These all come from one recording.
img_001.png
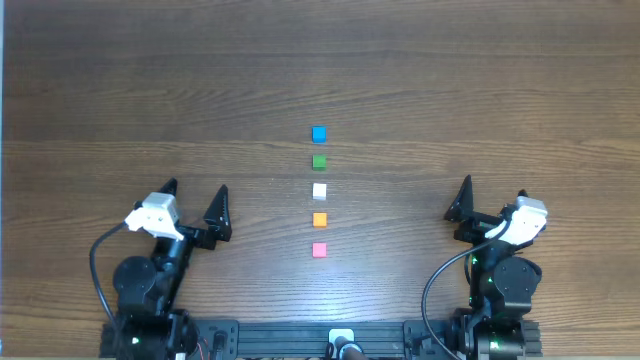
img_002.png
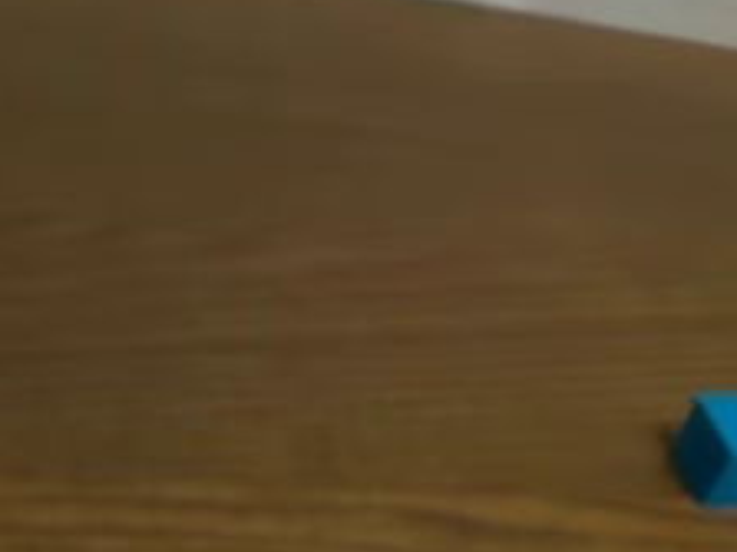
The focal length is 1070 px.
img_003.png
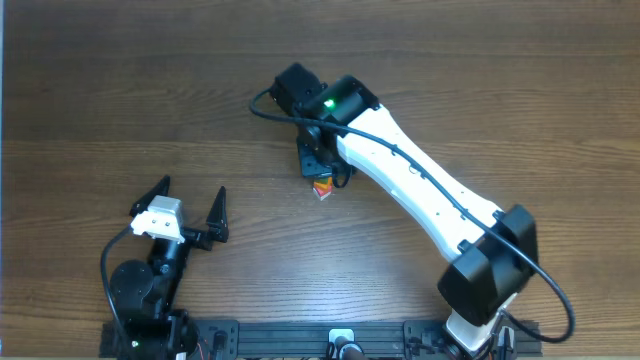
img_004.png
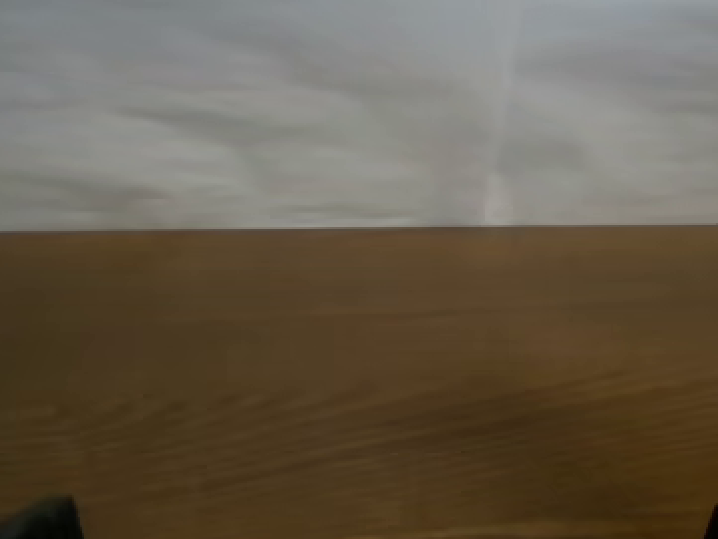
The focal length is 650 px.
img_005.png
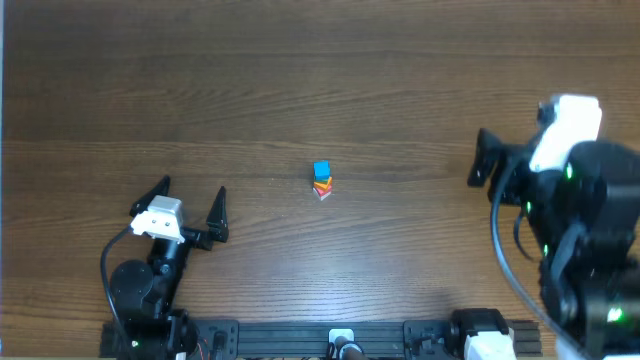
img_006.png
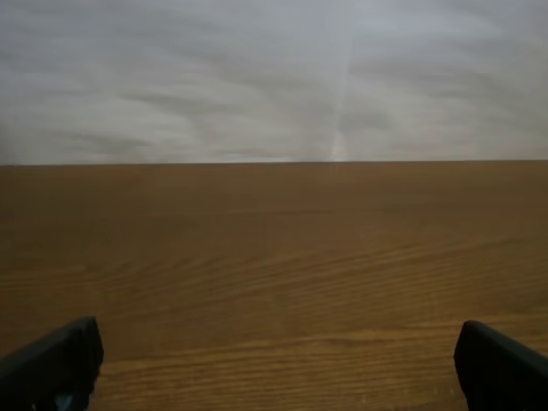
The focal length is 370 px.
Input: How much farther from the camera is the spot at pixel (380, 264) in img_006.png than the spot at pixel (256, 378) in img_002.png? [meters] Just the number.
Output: 0.067
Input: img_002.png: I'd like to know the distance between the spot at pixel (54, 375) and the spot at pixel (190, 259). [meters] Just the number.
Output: 0.076
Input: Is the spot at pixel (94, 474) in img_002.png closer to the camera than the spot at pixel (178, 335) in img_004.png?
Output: yep
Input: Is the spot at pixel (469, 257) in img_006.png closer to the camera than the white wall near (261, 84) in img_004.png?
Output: yep
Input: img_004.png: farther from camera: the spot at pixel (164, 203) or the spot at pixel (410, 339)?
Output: spot at pixel (164, 203)
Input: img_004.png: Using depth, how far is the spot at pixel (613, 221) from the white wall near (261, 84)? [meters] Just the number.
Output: 0.398
